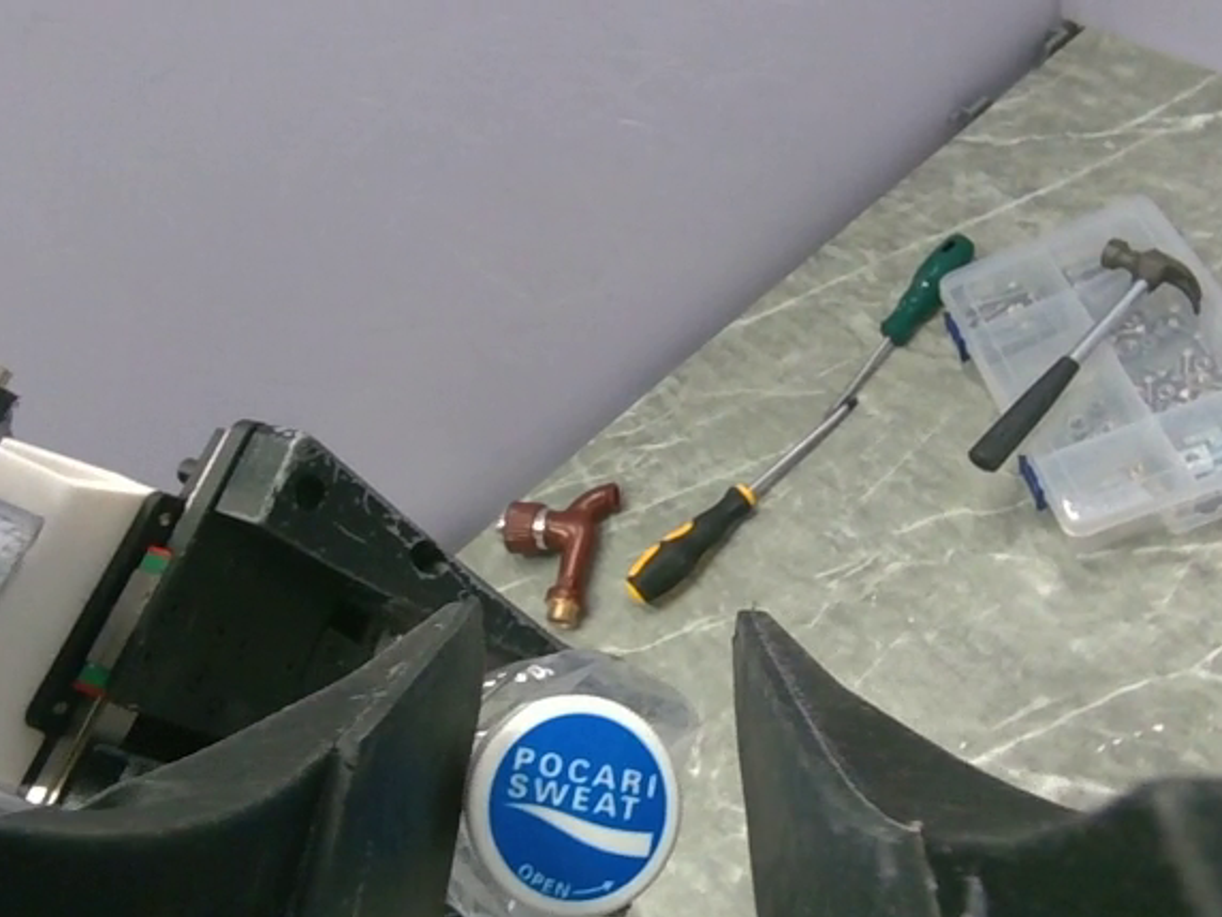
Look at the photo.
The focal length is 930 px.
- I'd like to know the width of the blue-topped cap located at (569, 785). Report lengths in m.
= 0.029
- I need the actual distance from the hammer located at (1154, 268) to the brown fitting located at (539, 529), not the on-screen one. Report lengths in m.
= 0.415
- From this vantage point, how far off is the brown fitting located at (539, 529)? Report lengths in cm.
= 65.3
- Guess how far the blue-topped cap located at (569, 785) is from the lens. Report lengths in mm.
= 129
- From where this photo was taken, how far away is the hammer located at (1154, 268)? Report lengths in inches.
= 20.7
